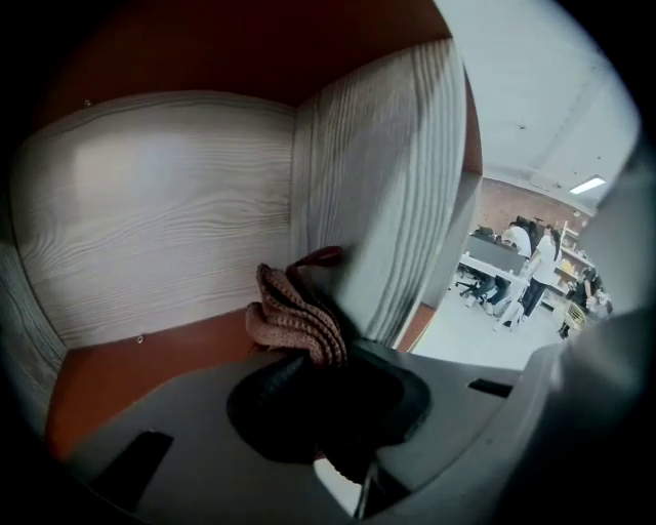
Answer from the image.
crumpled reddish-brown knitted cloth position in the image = <297, 315>
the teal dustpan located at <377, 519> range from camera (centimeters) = Teal dustpan not visible
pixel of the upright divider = <378, 184>
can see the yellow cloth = False
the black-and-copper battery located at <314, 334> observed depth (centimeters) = No black-and-copper battery in this image
